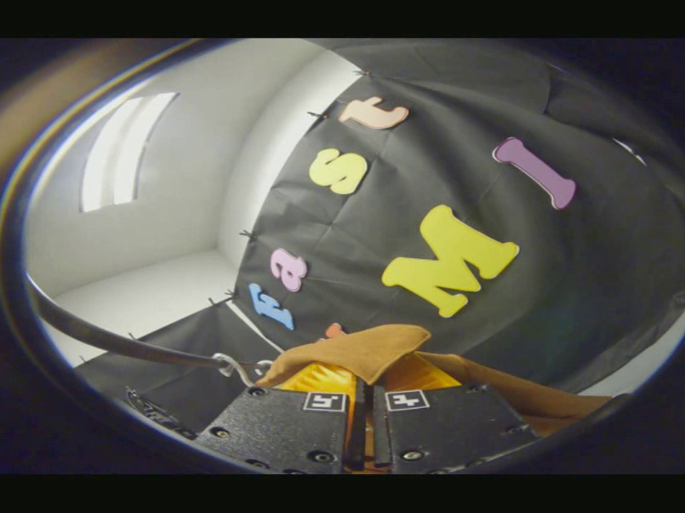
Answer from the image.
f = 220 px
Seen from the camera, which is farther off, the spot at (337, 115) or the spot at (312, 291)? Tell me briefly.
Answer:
Probably the spot at (312, 291).
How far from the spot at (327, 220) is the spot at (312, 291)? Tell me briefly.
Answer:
Around 0.346 m.
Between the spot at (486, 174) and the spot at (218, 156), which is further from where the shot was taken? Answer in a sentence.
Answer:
I'd go with the spot at (218, 156).
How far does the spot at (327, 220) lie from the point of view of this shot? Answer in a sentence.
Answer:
I'd say 0.780 m.
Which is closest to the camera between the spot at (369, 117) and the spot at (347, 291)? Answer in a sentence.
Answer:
The spot at (369, 117) is closer.
